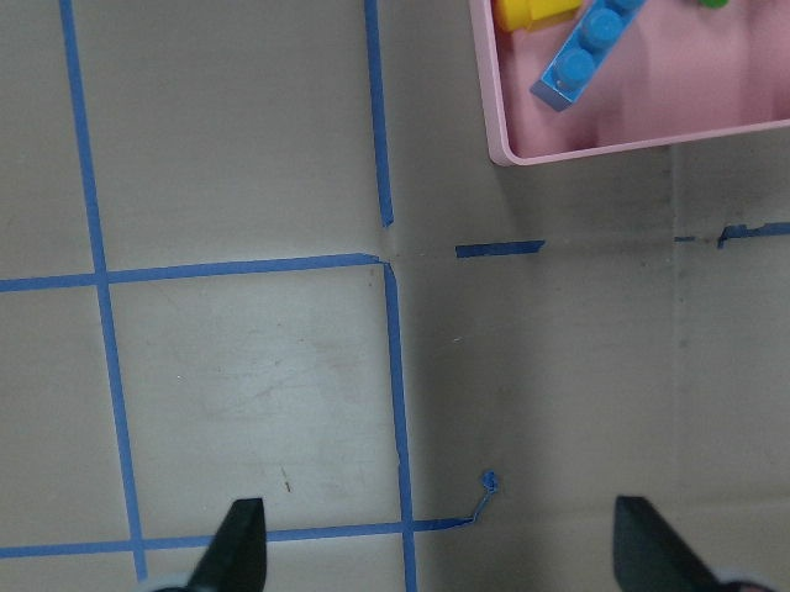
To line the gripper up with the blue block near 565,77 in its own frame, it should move 10.3 centimeters right and 18.4 centimeters up.
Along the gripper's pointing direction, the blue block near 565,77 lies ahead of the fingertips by 26.3 centimeters.
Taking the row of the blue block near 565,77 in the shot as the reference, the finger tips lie below it.
